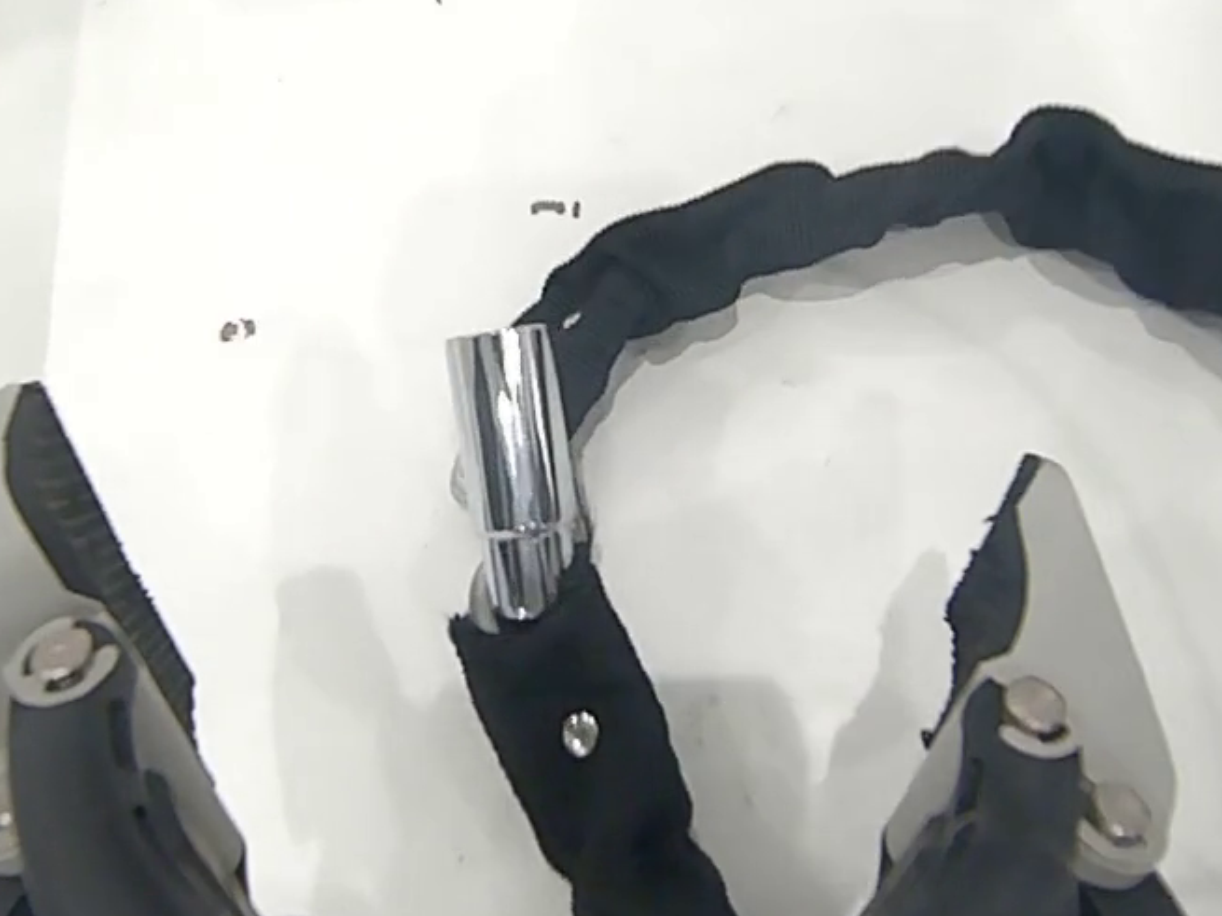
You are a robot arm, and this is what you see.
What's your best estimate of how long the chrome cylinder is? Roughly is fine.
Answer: 5 cm
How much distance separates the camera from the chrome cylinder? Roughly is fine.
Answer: 15 cm
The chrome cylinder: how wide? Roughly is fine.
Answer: 2 cm
